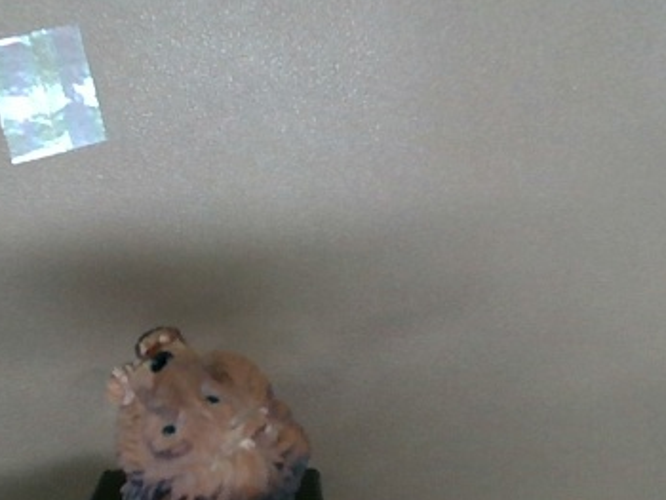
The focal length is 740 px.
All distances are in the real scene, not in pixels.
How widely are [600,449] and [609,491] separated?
0.013 m

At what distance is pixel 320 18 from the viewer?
0.183 meters

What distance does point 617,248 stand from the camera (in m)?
0.206

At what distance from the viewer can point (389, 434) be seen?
0.197m

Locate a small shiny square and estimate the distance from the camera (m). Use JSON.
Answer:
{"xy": [40, 96], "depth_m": 0.170}

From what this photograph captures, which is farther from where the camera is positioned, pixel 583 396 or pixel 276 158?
pixel 583 396

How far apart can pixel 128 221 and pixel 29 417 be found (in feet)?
0.180

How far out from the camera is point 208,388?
0.425ft

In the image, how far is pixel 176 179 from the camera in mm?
179

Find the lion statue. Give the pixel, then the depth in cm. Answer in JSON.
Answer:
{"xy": [204, 445], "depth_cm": 12.2}

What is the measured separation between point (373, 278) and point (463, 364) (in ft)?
0.111

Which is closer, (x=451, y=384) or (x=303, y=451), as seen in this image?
(x=303, y=451)

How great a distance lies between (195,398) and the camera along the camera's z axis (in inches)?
4.98

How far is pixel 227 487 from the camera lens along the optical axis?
0.121 metres

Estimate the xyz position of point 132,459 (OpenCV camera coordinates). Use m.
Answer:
(-0.035, 0.036, 0.124)

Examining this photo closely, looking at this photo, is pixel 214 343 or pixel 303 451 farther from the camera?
pixel 214 343

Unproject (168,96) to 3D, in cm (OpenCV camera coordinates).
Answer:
(-4.0, -3.8, 17.6)

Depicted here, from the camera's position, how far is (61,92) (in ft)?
0.560

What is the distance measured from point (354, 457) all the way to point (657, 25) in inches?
5.47
